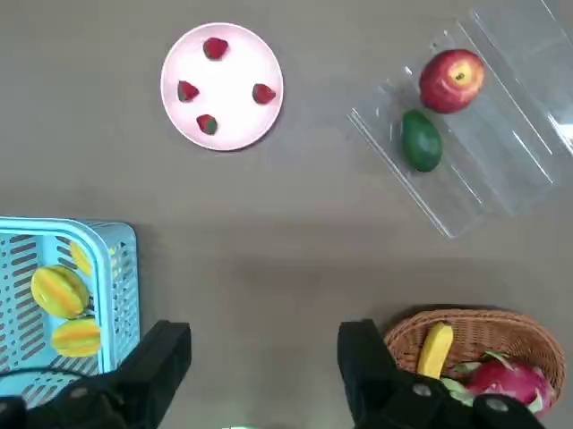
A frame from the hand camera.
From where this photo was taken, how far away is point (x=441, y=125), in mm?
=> Maybe 593 millimeters.
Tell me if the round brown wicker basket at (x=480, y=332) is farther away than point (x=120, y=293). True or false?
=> true
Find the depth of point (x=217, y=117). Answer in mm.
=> I'd say 583 millimeters.
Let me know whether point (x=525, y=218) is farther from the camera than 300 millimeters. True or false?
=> true
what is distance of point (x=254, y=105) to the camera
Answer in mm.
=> I'd say 578 millimeters.
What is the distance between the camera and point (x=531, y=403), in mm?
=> Around 574 millimeters.
